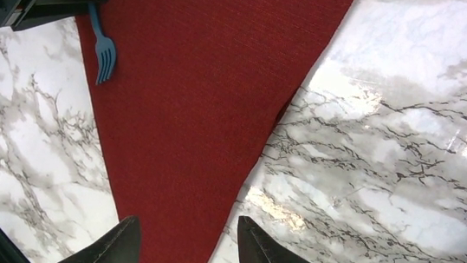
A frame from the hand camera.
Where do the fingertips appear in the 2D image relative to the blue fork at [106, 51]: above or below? below
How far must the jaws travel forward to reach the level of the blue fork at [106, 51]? 8.9 inches
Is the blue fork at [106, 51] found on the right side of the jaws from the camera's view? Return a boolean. false
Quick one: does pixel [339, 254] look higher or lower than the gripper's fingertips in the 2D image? lower
